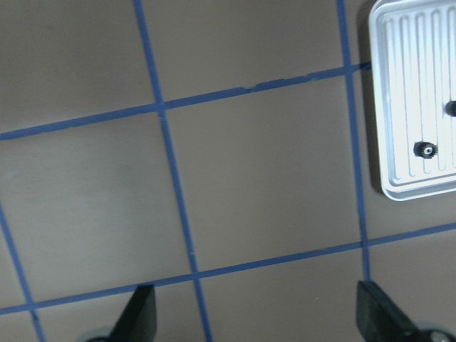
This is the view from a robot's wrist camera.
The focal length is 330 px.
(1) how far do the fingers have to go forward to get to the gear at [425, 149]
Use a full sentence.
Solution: Counting only the direction the gripper points, the gear at [425, 149] is ahead of the jaw tips by 28.1 cm.
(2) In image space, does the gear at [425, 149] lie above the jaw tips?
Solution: Yes.
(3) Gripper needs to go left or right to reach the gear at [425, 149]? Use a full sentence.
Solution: The side of the gripper that the gear at [425, 149] is on is the right.
